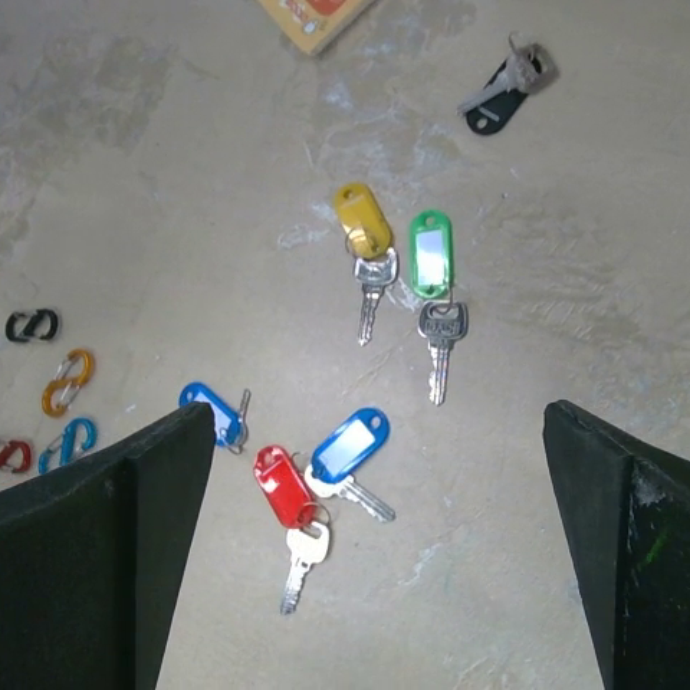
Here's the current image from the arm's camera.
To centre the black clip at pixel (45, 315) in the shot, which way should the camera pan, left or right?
left
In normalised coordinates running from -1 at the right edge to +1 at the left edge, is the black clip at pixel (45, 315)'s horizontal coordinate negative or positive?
positive
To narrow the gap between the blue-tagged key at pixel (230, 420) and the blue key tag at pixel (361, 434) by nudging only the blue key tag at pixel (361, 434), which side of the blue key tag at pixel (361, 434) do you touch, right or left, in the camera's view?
right
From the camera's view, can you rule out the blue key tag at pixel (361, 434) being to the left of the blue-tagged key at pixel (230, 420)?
yes
